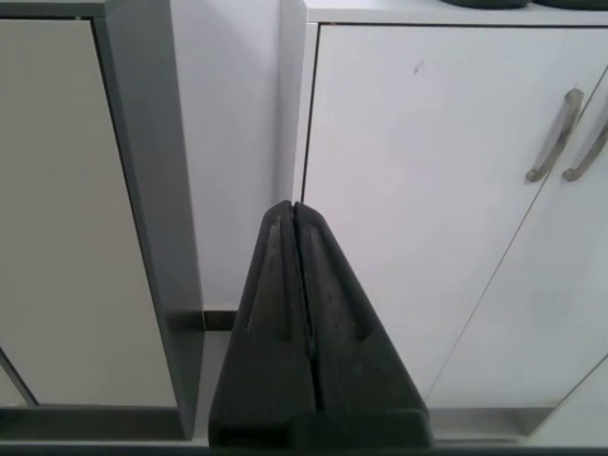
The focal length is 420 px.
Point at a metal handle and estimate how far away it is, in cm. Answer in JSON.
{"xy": [574, 95], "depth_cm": 38.8}
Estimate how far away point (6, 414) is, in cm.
86.0
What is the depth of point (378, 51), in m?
0.356
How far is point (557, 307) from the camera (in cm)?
61.4
